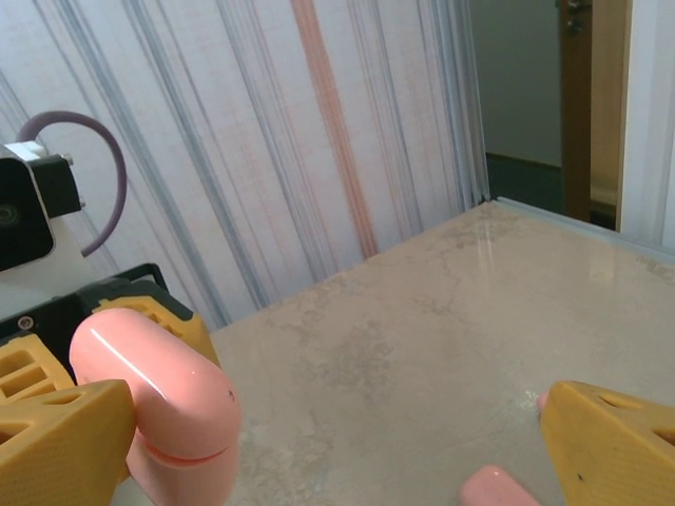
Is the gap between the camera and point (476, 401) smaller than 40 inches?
yes
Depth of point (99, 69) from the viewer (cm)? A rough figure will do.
55 centimeters or so.
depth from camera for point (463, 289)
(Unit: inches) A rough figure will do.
Looks like 23 inches.
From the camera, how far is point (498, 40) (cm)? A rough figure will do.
Its depth is about 269 centimeters.
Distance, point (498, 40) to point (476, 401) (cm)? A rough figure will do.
Roughly 288 centimeters.
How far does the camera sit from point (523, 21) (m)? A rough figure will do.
Depth: 2.46 meters.
